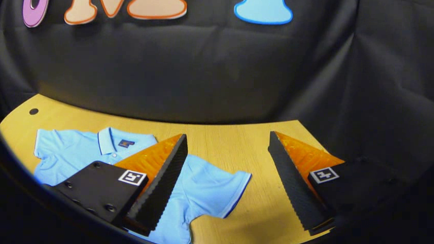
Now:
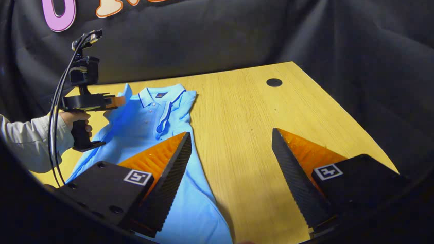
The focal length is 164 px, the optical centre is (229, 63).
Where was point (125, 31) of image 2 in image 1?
[93, 50]
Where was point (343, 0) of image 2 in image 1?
[364, 50]
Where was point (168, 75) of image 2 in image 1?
[139, 118]
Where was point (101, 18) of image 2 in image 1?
[69, 25]
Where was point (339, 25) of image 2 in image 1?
[355, 80]
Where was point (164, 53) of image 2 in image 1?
[137, 91]
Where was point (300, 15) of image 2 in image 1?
[318, 65]
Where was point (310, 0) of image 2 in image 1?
[332, 48]
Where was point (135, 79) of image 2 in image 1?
[100, 111]
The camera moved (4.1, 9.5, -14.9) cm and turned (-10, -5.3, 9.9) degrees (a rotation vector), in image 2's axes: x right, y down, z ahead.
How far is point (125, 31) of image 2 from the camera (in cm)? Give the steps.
Same point in image 1: (93, 50)
Lens distortion: too large to triangulate
Depth by eye ≈ 50.0 cm
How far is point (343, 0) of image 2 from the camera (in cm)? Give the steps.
Same point in image 1: (364, 50)
Lens distortion: too large to triangulate
Depth by eye ≈ 54.5 cm
